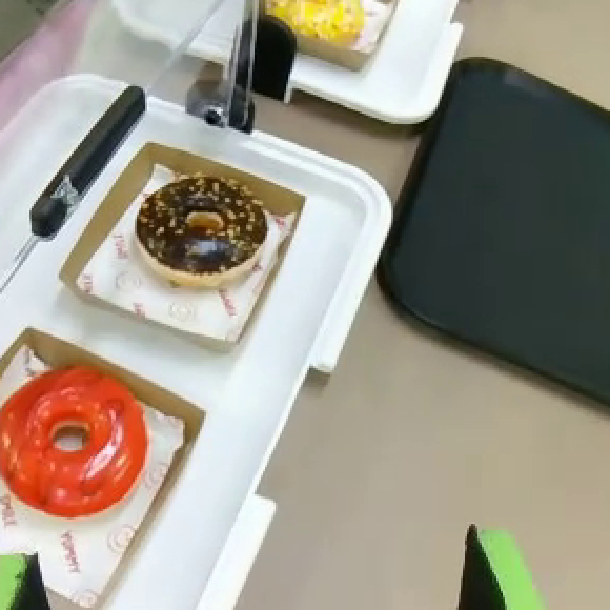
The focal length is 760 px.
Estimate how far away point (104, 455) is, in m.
0.427
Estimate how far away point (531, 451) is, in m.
0.492
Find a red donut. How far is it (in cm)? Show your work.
Position in the image: (62, 482)
Edges: (70, 369), (70, 516)
Size in the image = 516 - 369 = 147 px
True size: about 8.8 cm
Depth = focal length * true size / size in the image = 760 * 8.8 / 147 = 45.5 cm
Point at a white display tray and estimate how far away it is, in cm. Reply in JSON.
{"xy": [398, 87], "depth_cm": 66.4}
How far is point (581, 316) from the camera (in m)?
0.554
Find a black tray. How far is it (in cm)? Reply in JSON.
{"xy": [539, 236], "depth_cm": 59.4}
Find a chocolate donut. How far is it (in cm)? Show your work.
Position in the image: (202, 226)
Edges: (136, 222), (263, 240)
Size in the image = sqrt((263 - 136)^2 + (240 - 222)^2) = 128 px
True size: about 9.0 cm
Depth = focal length * true size / size in the image = 760 * 9.0 / 128 = 53.4 cm
